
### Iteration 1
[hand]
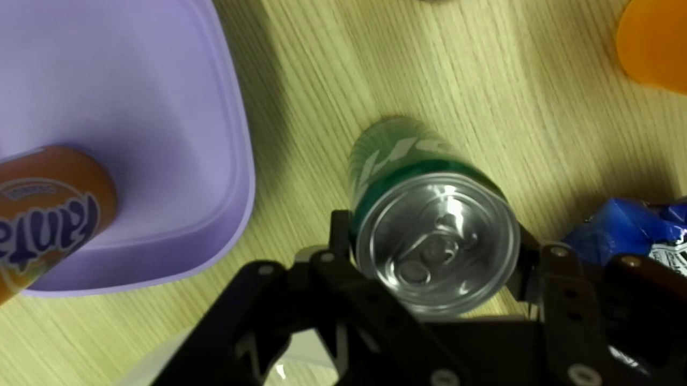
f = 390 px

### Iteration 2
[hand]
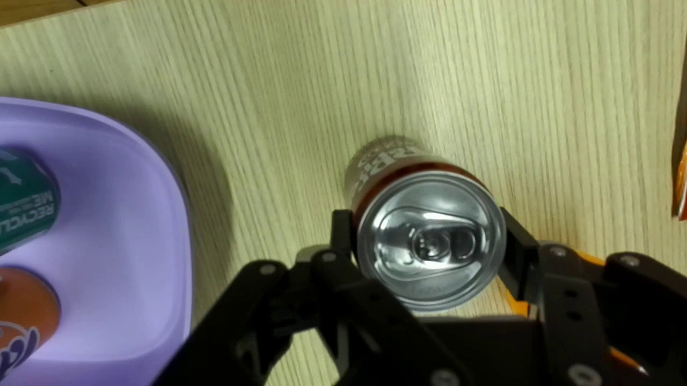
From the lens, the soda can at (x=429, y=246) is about 6 in away.

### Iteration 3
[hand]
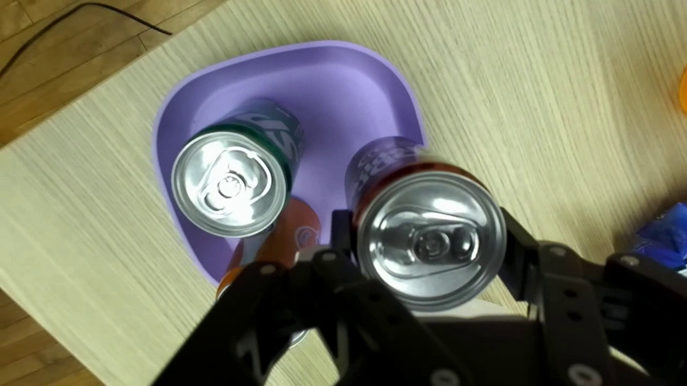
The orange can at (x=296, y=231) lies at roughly 10 in from the camera.
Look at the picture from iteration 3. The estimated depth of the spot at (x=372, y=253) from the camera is 5 in.
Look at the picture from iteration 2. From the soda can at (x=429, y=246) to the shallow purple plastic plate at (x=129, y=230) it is 7 in.

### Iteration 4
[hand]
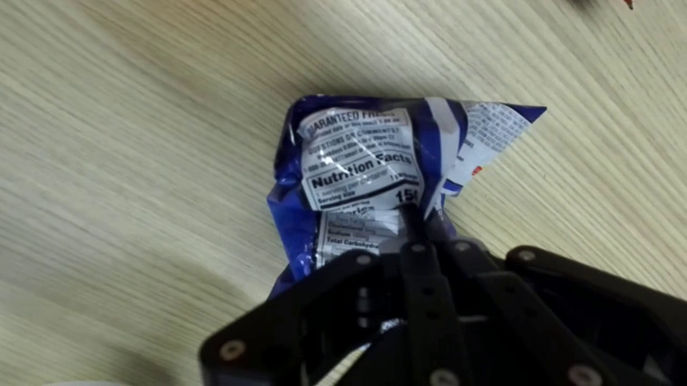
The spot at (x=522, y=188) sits 9 in from the camera.

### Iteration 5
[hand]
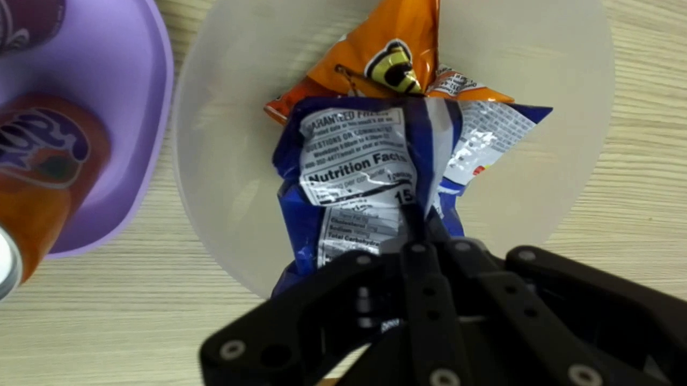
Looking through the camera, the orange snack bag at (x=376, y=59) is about 7 in away.
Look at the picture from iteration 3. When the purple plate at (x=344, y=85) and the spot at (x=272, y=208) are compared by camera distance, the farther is the purple plate at (x=344, y=85).
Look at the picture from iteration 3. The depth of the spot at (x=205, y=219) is 8 in.
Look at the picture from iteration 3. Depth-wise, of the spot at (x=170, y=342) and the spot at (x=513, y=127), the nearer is the spot at (x=513, y=127).
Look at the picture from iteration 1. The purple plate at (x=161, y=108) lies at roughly 9 in from the camera.
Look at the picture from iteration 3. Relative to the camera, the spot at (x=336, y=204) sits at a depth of 12 in.
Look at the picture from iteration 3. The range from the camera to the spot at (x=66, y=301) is 13 in.
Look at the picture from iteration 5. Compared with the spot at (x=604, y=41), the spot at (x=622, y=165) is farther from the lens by 4 in.
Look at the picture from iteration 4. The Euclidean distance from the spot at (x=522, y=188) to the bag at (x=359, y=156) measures 5 in.
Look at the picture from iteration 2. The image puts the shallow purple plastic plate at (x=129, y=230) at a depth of 9 in.
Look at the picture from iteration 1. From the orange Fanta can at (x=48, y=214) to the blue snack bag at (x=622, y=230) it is 11 in.
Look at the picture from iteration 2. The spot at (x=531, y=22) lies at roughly 9 in from the camera.
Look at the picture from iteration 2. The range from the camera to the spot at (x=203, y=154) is 9 in.
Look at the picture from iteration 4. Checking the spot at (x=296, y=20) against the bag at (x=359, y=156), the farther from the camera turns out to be the spot at (x=296, y=20).
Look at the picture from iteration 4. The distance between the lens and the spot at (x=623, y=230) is 10 in.
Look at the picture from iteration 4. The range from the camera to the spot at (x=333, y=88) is 8 in.
